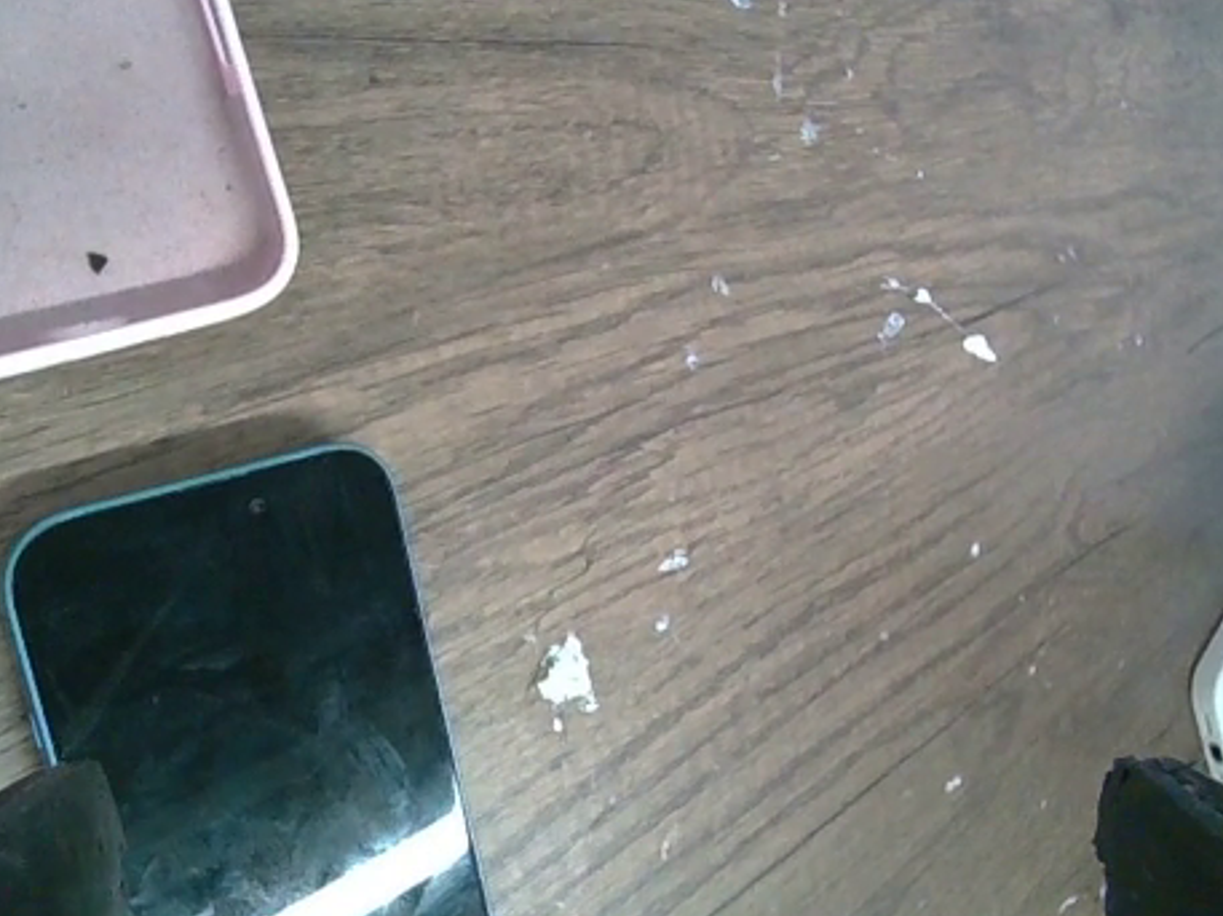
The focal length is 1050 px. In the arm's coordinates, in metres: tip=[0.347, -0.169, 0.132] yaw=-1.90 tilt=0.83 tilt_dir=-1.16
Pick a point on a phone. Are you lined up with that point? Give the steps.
Phone: at (223, 638)
Where the gripper would land, going straight down: (195, 690)
Gap right in the image ≈ 0.005 m
Gap up in the image ≈ 0.008 m
Image right, in the arm's axes = (cos(yaw), sin(yaw)) = (cos(-1.90), sin(-1.90)) = (-0.323, -0.946)
Image up, in the arm's axes = (-sin(yaw), cos(yaw)) = (0.946, -0.323)
Move = gap right · image right + gap up · image up = 0.005 · (-0.323, -0.946) + 0.008 · (0.946, -0.323) = (0.006, -0.007) m
Goal = tip + move = (0.347, -0.169) + (0.006, -0.007) = (0.353, -0.176) m
Distance to move = √(0.006² + (-0.007)²) = 0.009 m
Lined up (within 0.02 m)? 0.009 < 0.02, so yes
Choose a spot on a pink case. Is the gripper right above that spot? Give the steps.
Pink case: at (4, 129)
Where the gripper would land, going straight down: (195, 690)
Gap right in the image ≈ -0.033 m
Gap up in the image ≈ 0.093 m
Image right, in the arm's axes = (cos(yaw), sin(yaw)) = (cos(-1.90), sin(-1.90)) = (-0.323, -0.946)
Image up, in the arm's axes = (-sin(yaw), cos(yaw)) = (0.946, -0.323)
Move = gap right · image right + gap up · image up = -0.033 · (-0.323, -0.946) + 0.093 · (0.946, -0.323) = (0.099, 0.001) m
Goal = tip + move = (0.347, -0.169) + (0.099, 0.001) = (0.446, -0.168) m
Distance to move = √(0.099² + 0.001²) = 0.099 m
Lined up (within 0.02 m)? 0.099 ≥ 0.02, so no
